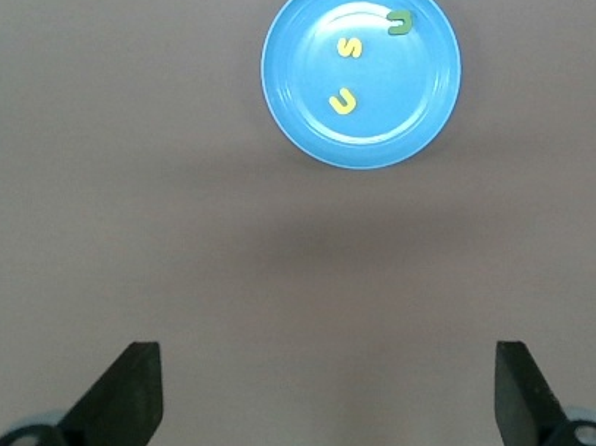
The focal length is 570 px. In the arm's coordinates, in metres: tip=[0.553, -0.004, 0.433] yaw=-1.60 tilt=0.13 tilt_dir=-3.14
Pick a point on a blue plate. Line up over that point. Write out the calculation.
Blue plate: at (359, 60)
Where the gripper would land: (353, 108)
Offset right in the image ≈ 0.008 m
Offset up in the image ≈ 0.049 m
Image right, in the arm's axes = (cos(yaw), sin(yaw)) = (cos(-1.60), sin(-1.60)) = (-0.029, -1.000)
Image up, in the arm's axes = (-sin(yaw), cos(yaw)) = (1.000, -0.029)
Move = offset right × image right + offset up × image up = 0.008 × (-0.029, -1.000) + 0.049 × (1.000, -0.029) = (0.049, -0.009) m
New position = tip + move = (0.553, -0.004) + (0.049, -0.009) = (0.602, -0.013) m
Length of the move = √(0.049² + (-0.009)²) = 0.050 m
Already lined up (within 0.02 m)? 0.050 ≥ 0.02, so no
